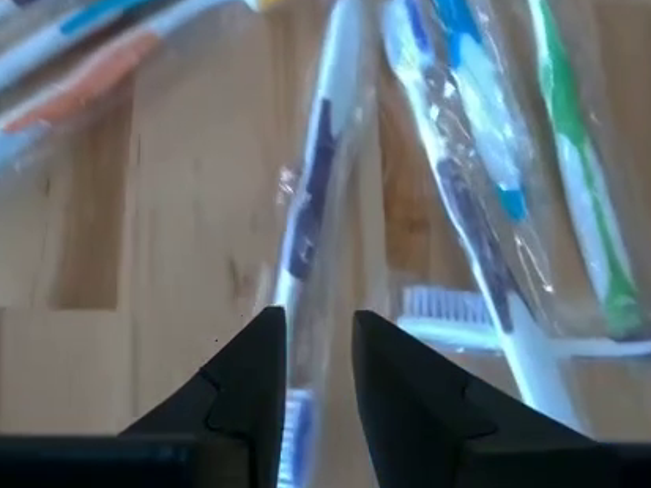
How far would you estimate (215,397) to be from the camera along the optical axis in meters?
0.067

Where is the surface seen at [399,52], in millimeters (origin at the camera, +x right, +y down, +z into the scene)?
(27, -70, 192)

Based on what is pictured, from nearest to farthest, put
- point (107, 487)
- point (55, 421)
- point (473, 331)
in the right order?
point (107, 487) < point (55, 421) < point (473, 331)

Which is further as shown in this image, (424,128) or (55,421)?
(424,128)

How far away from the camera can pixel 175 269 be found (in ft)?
0.519

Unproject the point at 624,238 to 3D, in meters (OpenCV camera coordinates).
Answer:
(0.107, -0.002, 0.195)

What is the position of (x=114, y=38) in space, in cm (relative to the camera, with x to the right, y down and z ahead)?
(-7.4, -7.2, 17.2)

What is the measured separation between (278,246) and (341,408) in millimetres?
55

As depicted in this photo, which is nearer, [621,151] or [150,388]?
[150,388]

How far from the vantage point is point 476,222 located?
0.176 metres

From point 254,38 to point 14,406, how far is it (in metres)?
0.146

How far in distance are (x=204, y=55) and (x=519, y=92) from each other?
0.116m

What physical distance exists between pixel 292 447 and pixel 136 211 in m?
0.088

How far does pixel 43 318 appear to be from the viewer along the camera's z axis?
146 millimetres

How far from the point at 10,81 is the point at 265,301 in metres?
0.112

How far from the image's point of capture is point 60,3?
0.171 meters

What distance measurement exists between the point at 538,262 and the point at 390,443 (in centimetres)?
11.7

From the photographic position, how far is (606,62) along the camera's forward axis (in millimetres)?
215

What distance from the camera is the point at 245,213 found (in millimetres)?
168

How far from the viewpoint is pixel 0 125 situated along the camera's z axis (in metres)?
0.152

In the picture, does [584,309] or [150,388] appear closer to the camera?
[150,388]

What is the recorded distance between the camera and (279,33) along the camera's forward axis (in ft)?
0.618

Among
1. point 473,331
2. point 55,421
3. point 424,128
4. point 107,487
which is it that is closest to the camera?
point 107,487
